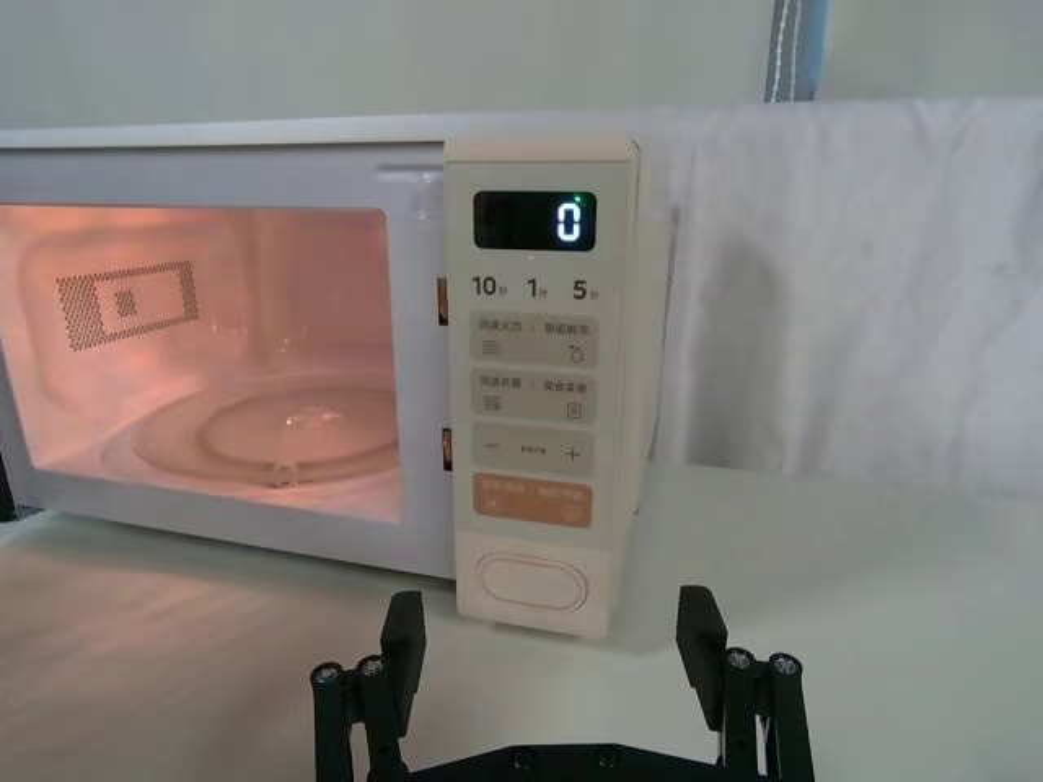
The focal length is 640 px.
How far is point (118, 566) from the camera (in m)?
0.409
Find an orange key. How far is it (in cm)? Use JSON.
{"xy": [530, 502], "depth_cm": 31.5}
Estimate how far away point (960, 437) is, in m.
0.582
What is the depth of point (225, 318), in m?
0.629
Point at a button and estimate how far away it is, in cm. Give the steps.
Pixel: (533, 580)
Opposite edges: (478, 575), (585, 589)
Size in the image = √((585 − 478)² + (589 − 575)²) = 108 px
Actual size ≈ 5.6 cm
Depth = focal length × actual size / size in the image = 640 × 5.6 / 108 = 33.2 cm
